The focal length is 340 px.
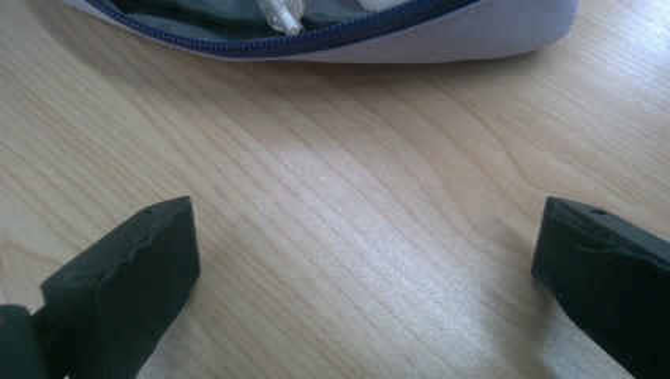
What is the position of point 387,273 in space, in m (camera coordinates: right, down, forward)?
(0.015, 0.024, 0.096)

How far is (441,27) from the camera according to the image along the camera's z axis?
0.331ft

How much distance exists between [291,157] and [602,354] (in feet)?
0.331

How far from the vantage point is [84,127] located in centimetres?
11.9

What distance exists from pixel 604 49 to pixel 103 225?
190 mm

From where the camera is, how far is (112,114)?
0.398 feet

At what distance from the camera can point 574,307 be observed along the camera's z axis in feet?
0.231

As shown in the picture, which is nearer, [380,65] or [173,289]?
[173,289]

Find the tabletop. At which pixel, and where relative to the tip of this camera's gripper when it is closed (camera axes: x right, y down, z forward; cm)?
(331, 174), offset (-1.0, -1.1, -0.2)

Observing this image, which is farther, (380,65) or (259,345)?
(380,65)

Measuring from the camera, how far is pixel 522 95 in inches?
4.88

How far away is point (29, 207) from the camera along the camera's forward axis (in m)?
0.105

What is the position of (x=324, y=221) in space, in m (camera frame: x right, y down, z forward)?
(-0.003, 0.010, 0.103)

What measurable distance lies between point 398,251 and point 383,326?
21 millimetres

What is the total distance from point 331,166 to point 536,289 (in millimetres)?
69

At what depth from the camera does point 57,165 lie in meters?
0.112

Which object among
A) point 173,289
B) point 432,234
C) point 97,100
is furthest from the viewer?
point 97,100

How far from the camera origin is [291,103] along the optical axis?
12.3cm
